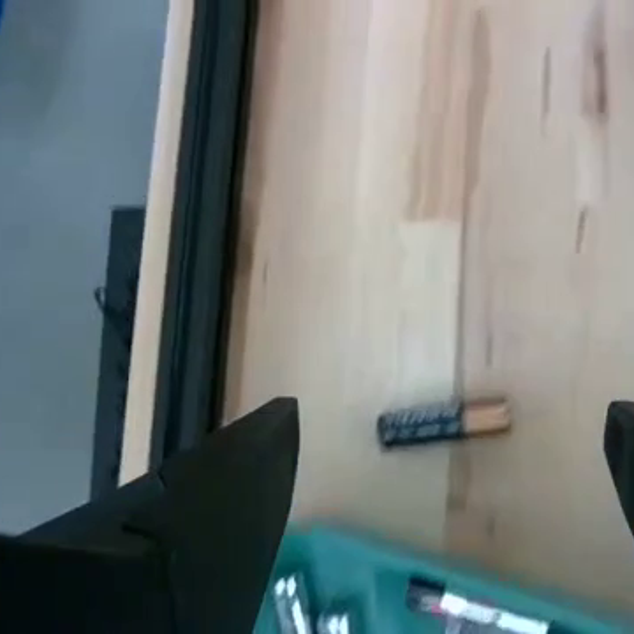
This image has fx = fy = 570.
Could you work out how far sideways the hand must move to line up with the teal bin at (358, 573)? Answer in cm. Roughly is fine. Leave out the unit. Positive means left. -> +3
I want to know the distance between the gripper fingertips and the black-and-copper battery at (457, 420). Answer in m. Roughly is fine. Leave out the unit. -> 0.10
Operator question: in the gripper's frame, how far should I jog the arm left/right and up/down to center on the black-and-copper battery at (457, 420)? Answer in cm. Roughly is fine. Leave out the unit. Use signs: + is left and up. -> (-1, -5)
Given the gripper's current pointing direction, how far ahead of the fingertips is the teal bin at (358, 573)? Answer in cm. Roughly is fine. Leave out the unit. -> 7
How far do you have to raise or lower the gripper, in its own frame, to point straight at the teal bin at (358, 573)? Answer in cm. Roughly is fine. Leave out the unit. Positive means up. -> -11
